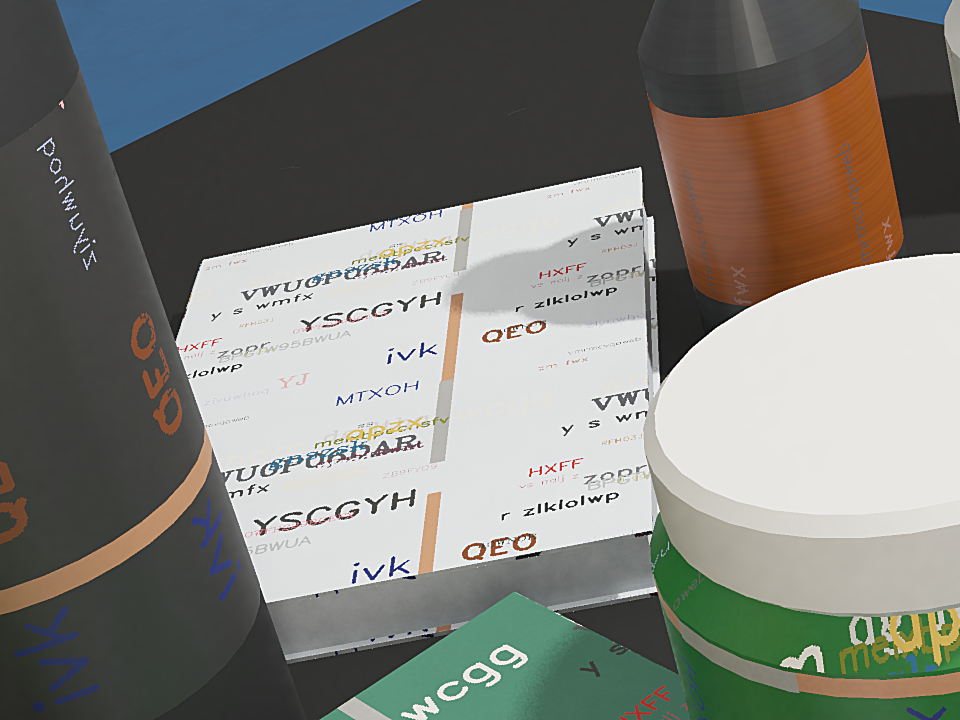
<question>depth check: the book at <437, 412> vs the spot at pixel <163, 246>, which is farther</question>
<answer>The farther one is the spot at pixel <163, 246>.</answer>
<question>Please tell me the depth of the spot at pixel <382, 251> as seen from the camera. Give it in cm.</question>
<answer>The spot at pixel <382, 251> sits about 66.2 cm away.</answer>
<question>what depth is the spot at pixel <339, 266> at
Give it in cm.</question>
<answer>Looks like 66.1 cm.</answer>
